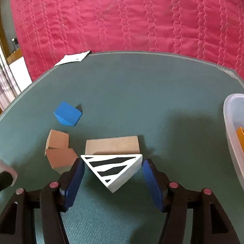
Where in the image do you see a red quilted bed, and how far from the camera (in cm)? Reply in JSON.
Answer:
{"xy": [132, 23], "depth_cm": 35.8}

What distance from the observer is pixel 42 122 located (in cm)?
19.2

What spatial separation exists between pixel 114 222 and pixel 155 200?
50 millimetres

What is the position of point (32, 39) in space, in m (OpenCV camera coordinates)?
(-0.519, -0.513, 0.462)

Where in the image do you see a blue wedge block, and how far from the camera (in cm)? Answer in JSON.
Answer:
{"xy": [68, 114], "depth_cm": 17.6}

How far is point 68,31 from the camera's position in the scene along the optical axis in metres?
0.418

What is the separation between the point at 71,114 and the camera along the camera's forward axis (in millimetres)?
179

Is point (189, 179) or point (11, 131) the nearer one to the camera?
point (189, 179)

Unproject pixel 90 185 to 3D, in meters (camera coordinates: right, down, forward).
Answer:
(-0.032, 0.066, 0.113)

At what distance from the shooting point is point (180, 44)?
36.4cm

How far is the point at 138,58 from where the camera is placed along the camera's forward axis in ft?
1.162

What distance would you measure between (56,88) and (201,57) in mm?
522

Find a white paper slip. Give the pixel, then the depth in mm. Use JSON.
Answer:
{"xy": [73, 57], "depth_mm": 451}

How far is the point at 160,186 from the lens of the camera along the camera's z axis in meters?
0.072

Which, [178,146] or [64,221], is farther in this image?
[178,146]

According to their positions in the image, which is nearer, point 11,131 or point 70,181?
point 70,181

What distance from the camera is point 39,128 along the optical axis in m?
0.182

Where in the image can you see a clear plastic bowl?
(232,117)

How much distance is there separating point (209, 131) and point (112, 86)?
0.196 m

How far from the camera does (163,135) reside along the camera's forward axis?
5.89 inches

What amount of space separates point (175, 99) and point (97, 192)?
18.3 cm
